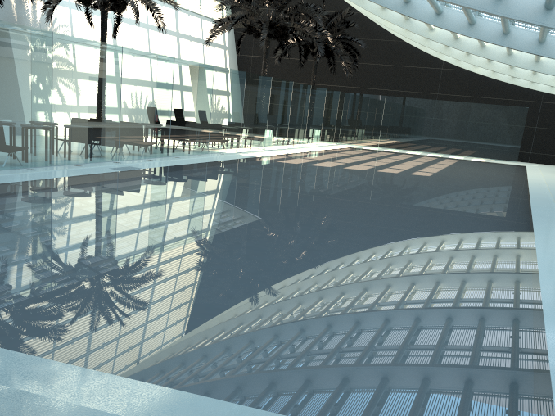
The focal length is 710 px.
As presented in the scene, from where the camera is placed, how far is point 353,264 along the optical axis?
27.6 ft

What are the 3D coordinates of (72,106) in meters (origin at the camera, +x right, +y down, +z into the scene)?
(-4.46, -2.18, 15.95)

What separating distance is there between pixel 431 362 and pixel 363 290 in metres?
2.07

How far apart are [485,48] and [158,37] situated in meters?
14.5

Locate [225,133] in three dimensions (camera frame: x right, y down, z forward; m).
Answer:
(-1.76, -2.41, 24.71)

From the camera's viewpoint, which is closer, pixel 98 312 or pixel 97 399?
pixel 97 399

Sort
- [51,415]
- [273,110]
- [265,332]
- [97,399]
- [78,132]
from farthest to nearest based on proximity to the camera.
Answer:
[273,110] → [78,132] → [265,332] → [97,399] → [51,415]

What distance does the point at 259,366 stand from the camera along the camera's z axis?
4684 millimetres

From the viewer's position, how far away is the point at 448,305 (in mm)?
6912

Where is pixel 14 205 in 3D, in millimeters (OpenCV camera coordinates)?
(-3772, -56, 10217)

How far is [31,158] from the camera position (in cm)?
1469

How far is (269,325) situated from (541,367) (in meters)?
2.06

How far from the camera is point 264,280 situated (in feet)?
23.5

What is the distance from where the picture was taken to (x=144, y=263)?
739 centimetres

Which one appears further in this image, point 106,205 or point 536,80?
point 536,80

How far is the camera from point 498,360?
17.6 ft

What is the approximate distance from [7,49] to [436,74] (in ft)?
98.0

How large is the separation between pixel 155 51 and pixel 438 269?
89.3ft

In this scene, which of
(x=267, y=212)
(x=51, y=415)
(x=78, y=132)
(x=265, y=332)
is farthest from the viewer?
(x=78, y=132)

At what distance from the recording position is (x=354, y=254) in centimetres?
908

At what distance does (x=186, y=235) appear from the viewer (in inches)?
363

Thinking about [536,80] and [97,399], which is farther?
[536,80]

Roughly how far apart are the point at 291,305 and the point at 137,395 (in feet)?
8.48
